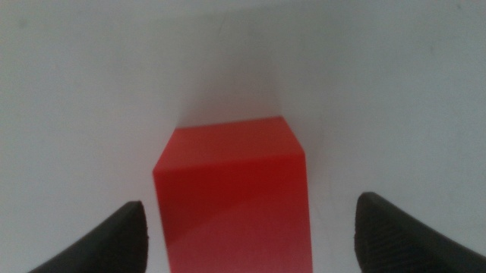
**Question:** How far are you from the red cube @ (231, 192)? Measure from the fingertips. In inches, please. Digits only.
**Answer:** 0.6

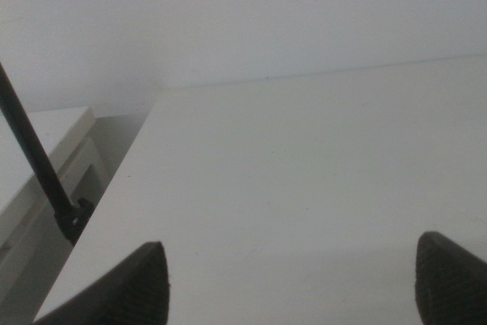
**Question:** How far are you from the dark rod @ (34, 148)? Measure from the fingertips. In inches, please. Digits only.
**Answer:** 16.7

